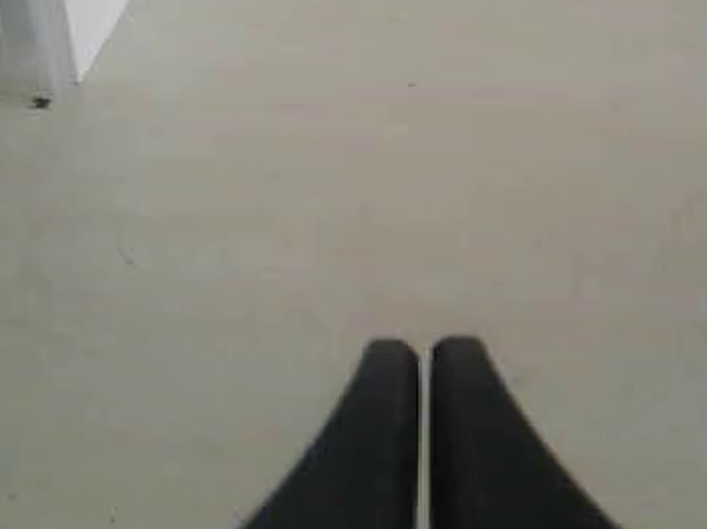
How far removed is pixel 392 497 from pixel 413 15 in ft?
1.57

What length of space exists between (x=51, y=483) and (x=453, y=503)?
0.826ft

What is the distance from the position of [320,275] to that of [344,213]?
0.124 feet

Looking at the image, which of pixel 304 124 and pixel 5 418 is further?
pixel 304 124

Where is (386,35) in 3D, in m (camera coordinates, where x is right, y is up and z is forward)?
(0.017, 0.121, 0.518)

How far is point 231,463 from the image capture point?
1.045ft

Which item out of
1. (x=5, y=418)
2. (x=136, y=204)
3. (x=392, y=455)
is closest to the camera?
(x=392, y=455)

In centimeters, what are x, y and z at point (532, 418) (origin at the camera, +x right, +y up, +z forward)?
(5.8, -5.0, 32.9)

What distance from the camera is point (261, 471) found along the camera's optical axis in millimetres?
317

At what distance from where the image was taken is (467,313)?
14.36 inches

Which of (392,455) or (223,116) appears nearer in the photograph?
(392,455)

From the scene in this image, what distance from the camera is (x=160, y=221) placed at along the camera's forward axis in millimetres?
405

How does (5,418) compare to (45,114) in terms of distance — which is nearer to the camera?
(5,418)

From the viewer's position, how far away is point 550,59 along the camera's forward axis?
50.1 cm

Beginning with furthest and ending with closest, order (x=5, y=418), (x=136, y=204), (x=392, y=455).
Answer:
(x=136, y=204) > (x=5, y=418) > (x=392, y=455)

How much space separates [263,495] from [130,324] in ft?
0.29

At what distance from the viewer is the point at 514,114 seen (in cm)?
46.2

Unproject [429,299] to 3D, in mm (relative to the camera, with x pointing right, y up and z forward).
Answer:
(28, -13, 370)

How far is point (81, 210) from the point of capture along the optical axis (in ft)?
1.34

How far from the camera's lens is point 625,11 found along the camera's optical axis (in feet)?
1.77

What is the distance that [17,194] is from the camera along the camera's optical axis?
0.42 metres

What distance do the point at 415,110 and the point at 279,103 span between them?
6.4cm

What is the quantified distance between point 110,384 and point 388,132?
0.570 feet
